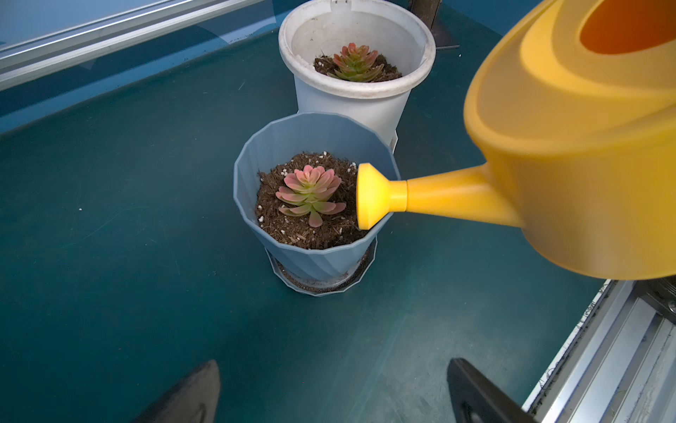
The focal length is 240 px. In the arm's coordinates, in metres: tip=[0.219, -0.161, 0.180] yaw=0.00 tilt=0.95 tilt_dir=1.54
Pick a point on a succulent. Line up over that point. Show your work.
Succulent: at (313, 184)
Going straight down, the gripper lands at: (327, 359)
Error right in the image ≈ -0.015 m
Error up in the image ≈ 0.133 m
Image right, in the arm's axes = (cos(yaw), sin(yaw)) = (cos(0.00), sin(0.00)) = (1.000, 0.000)
Image up, in the arm's axes = (-sin(yaw), cos(yaw)) = (0.000, 1.000)
Move = error right * image right + error up * image up = -0.015 * (1.000, 0.000) + 0.133 * (0.000, 1.000) = (-0.015, 0.133) m
Goal = tip + move = (0.219, -0.161) + (-0.015, 0.133) = (0.204, -0.028) m
Length of the move = sqrt((-0.015)^2 + 0.133^2) = 0.134 m
Lined up before the move (within 0.02 m)? 0.134 >= 0.02, so no
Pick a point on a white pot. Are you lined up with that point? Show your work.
White pot: at (322, 25)
Going straight down, the gripper lands at: (327, 359)
Error right in the image ≈ -0.010 m
Error up in the image ≈ 0.337 m
Image right, in the arm's axes = (cos(yaw), sin(yaw)) = (cos(0.00), sin(0.00)) = (1.000, 0.000)
Image up, in the arm's axes = (-sin(yaw), cos(yaw)) = (0.000, 1.000)
Move = error right * image right + error up * image up = -0.010 * (1.000, 0.000) + 0.337 * (0.000, 1.000) = (-0.010, 0.337) m
Goal = tip + move = (0.219, -0.161) + (-0.010, 0.337) = (0.209, 0.176) m
Length of the move = sqrt((-0.010)^2 + 0.337^2) = 0.337 m
Lined up (within 0.02 m)? 0.337 >= 0.02, so no
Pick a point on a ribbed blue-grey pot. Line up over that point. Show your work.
Ribbed blue-grey pot: at (313, 133)
Going straight down, the gripper lands at: (327, 359)
Error right in the image ≈ -0.017 m
Error up in the image ≈ 0.191 m
Image right, in the arm's axes = (cos(yaw), sin(yaw)) = (cos(0.00), sin(0.00)) = (1.000, 0.000)
Image up, in the arm's axes = (-sin(yaw), cos(yaw)) = (0.000, 1.000)
Move = error right * image right + error up * image up = -0.017 * (1.000, 0.000) + 0.191 * (0.000, 1.000) = (-0.017, 0.191) m
Goal = tip + move = (0.219, -0.161) + (-0.017, 0.191) = (0.202, 0.030) m
Length of the move = sqrt((-0.017)^2 + 0.191^2) = 0.192 m
Lined up before the move (within 0.02 m)? 0.192 >= 0.02, so no
